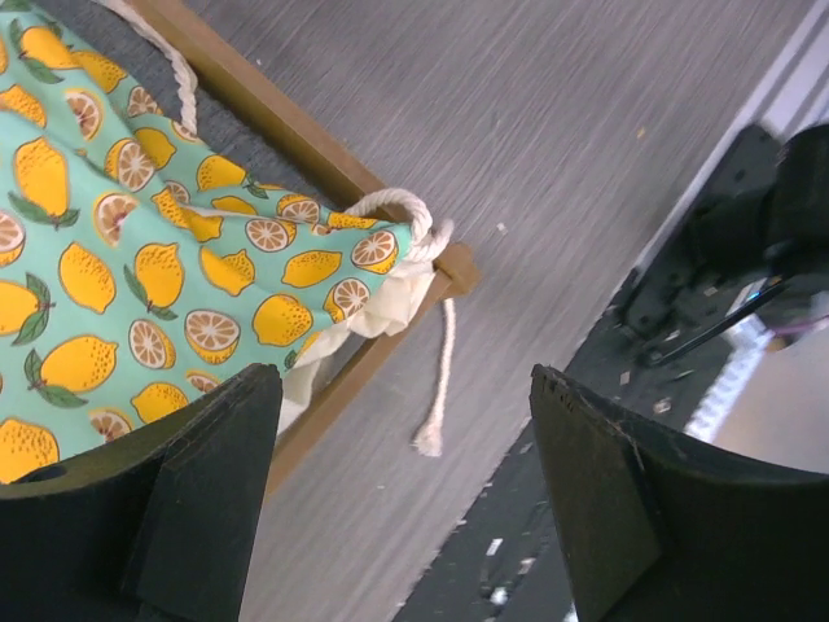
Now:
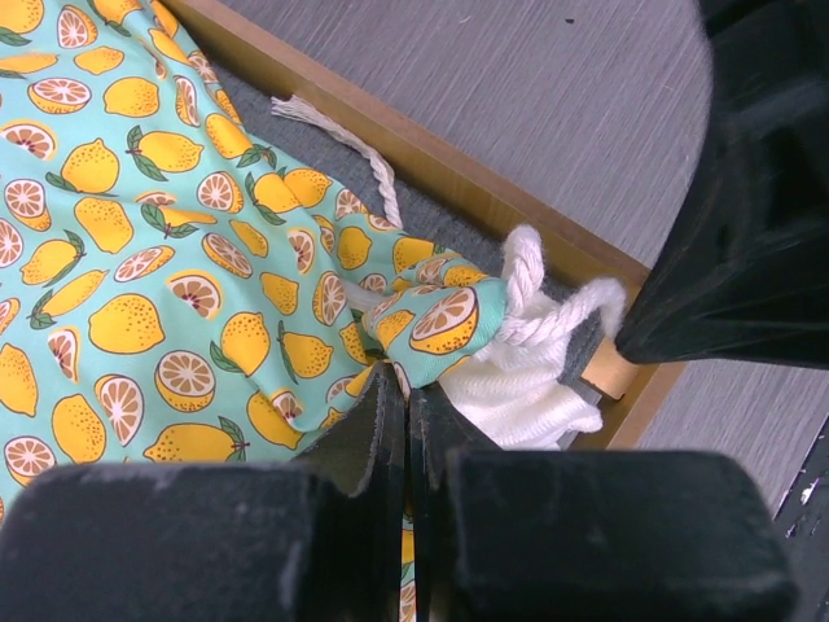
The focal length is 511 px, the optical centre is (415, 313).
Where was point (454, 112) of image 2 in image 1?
[289, 31]
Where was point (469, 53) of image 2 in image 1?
out of view
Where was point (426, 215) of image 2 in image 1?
[225, 130]
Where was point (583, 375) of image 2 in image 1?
hidden
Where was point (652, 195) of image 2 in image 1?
[463, 150]
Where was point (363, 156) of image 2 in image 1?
[165, 56]
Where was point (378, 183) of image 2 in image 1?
[179, 87]
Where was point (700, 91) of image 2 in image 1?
[520, 62]
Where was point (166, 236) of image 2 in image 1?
out of view
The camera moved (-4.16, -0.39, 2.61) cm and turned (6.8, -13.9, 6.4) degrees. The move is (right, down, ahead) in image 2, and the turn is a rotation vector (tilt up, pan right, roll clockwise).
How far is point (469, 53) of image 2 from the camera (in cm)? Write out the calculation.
Match in image 1: out of view, so can't triangulate
Depth ≈ 34.2 cm
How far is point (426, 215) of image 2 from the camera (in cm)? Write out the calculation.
Match in image 1: (225, 130)
Lens distortion: small
Without the rotation = (225, 130) rotated by (-6.8, 13.9, -6.4) degrees = (346, 218)
Shift in x = 346 - 426 = -80 px
Pixels from centre = 346 - 415 = -69 px
Depth = (focal length * move right - pixels from centre * move ahead) / shift = (511 * (-4.16) - (-69) * 2.61) / (-80) = (-2125.76 - (-180.09)) / (-80) = -1945.67 / (-80) = 24.3 cm
